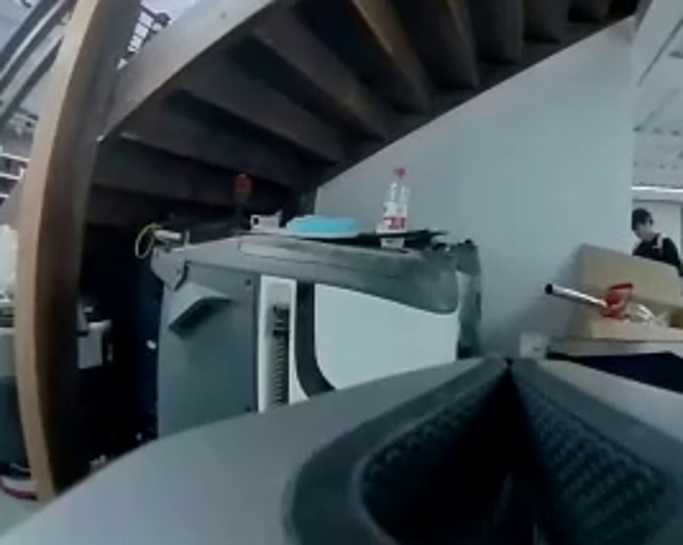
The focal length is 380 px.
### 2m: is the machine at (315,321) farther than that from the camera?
no

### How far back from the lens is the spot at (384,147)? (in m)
2.05m

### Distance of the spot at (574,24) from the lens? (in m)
1.50m

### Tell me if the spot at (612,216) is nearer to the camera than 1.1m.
no

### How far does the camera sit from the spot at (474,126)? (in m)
1.86m

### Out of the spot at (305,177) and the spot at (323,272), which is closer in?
the spot at (323,272)

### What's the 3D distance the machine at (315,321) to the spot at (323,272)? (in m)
0.09m

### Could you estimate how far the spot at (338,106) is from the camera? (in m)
1.56m

